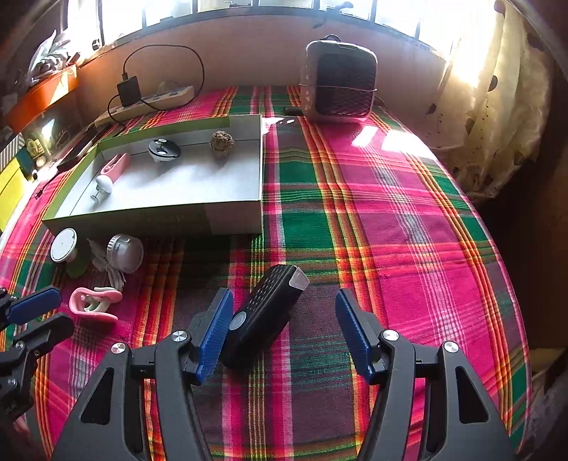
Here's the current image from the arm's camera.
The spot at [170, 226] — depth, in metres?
0.147 m.
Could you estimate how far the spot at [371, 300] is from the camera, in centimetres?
13.6 cm.
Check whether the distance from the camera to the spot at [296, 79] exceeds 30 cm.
Yes.
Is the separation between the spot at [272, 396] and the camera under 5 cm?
No.
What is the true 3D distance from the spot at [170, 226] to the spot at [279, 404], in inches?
5.5 in.
